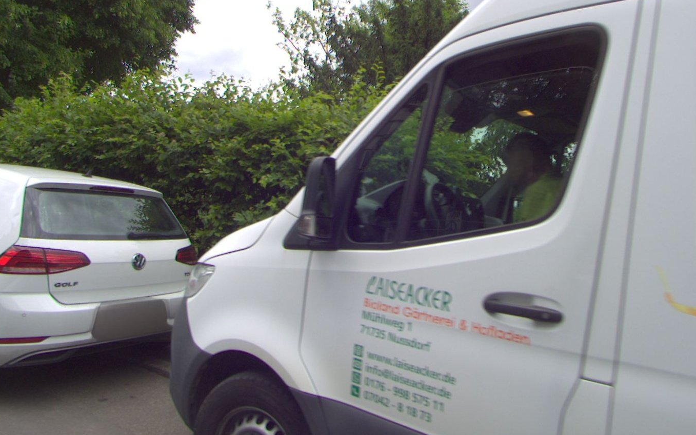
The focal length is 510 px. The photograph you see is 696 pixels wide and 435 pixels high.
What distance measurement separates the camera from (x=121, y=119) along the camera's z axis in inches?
214

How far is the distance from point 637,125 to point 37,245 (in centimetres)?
334

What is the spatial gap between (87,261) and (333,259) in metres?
2.05

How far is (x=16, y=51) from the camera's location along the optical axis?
11610mm

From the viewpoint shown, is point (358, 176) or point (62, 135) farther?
point (62, 135)

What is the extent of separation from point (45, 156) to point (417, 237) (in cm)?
547

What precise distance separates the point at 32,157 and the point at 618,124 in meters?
6.76

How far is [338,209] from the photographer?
6.30 feet

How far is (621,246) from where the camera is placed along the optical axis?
1.25 meters

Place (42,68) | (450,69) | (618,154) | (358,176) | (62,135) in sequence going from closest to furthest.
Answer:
(618,154), (450,69), (358,176), (62,135), (42,68)

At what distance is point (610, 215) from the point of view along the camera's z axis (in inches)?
52.7

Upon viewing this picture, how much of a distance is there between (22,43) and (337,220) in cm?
1256

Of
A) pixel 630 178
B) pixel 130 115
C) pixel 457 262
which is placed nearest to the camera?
pixel 630 178

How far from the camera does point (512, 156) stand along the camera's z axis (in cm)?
201

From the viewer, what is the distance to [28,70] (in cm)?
1157

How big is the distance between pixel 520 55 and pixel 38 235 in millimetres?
3004

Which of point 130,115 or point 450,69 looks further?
point 130,115

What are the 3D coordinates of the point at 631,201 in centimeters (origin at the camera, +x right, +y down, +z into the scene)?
(76, -4, 131)

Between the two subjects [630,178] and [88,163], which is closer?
[630,178]

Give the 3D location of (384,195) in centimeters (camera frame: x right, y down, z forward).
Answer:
(16, -9, 212)

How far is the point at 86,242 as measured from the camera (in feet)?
11.3

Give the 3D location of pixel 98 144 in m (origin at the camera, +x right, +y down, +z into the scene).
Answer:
(-2.72, -0.76, 5.71)

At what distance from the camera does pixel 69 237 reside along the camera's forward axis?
338cm
